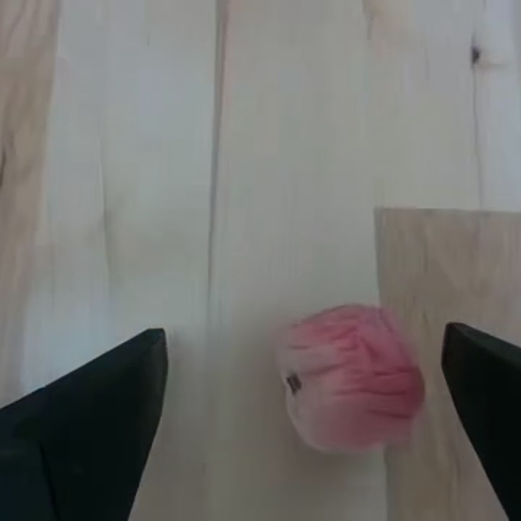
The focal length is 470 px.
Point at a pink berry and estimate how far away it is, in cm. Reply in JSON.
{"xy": [350, 378], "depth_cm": 9.4}
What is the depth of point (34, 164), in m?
0.120
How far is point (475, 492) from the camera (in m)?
0.112
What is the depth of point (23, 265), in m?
0.114
